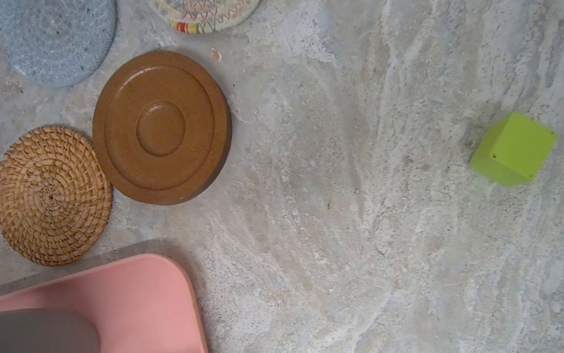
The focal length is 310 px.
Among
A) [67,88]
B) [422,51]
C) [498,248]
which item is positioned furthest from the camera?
[67,88]

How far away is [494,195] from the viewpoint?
0.205 metres

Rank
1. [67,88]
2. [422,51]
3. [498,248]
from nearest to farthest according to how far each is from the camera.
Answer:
[498,248] → [422,51] → [67,88]

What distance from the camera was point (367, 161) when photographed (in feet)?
0.735

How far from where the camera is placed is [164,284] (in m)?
0.240

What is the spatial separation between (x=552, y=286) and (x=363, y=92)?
0.181 m

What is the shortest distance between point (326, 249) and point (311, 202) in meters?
0.034

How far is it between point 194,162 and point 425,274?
18.6cm

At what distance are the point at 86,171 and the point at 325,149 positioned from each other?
19.2 centimetres

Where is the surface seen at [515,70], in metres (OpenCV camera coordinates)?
(0.162, -0.067, 0.213)

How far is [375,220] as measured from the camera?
218mm

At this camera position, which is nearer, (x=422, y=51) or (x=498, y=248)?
(x=498, y=248)

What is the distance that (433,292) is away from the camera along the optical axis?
0.204 meters

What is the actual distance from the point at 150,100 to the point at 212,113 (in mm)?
53

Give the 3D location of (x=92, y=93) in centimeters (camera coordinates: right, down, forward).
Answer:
(-15.6, -6.1, 27.7)

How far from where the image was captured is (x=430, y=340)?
200 millimetres

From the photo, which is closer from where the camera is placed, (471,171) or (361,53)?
(471,171)

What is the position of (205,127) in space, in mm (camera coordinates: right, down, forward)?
(-57, -32, 243)

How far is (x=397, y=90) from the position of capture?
8.91 inches

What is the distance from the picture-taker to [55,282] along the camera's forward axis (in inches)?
9.64

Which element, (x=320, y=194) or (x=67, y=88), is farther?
(x=67, y=88)

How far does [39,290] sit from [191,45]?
8.79 inches

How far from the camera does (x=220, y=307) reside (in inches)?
9.14
